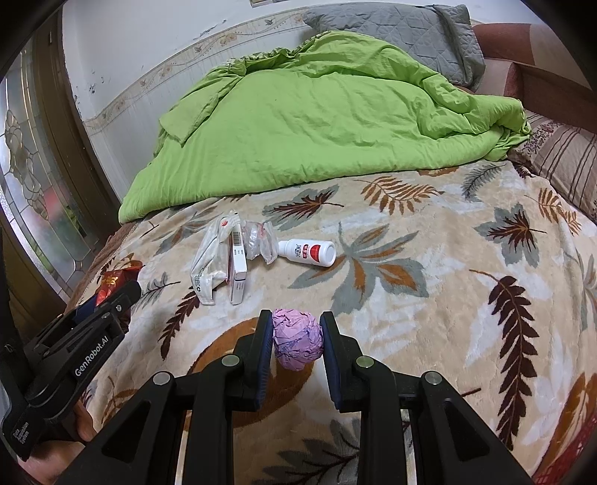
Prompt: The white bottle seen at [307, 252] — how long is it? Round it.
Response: approx. 7 centimetres

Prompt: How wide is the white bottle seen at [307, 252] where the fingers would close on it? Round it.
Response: approx. 3 centimetres

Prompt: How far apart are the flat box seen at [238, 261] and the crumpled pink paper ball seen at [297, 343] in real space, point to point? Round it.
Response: approx. 17 centimetres

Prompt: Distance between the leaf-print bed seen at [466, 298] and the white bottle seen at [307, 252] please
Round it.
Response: approx. 19 centimetres

